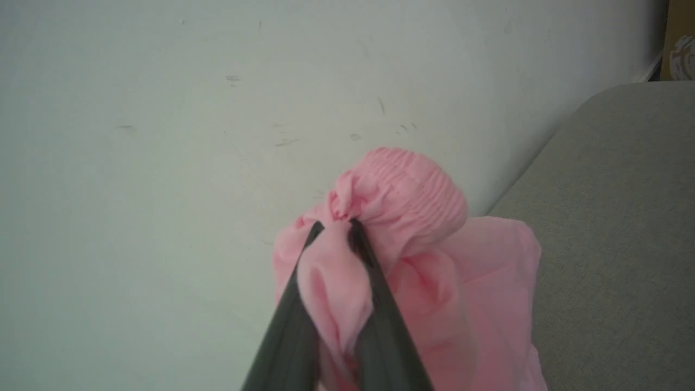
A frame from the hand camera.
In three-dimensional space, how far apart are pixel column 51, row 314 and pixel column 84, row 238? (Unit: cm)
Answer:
Estimated: 12.0 cm.
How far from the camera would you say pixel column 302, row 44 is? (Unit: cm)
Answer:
Close to 30.7 cm.
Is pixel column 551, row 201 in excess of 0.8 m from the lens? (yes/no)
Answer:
No
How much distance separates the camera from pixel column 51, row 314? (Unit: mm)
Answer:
Depth: 311 mm.
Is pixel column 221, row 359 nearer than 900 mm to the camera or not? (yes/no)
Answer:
Yes
